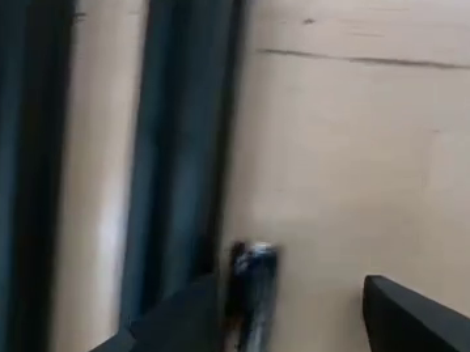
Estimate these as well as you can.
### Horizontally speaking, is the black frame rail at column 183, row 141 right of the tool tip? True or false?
false

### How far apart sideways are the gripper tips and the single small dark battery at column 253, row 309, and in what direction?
11 mm left

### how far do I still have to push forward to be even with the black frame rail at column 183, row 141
7 mm

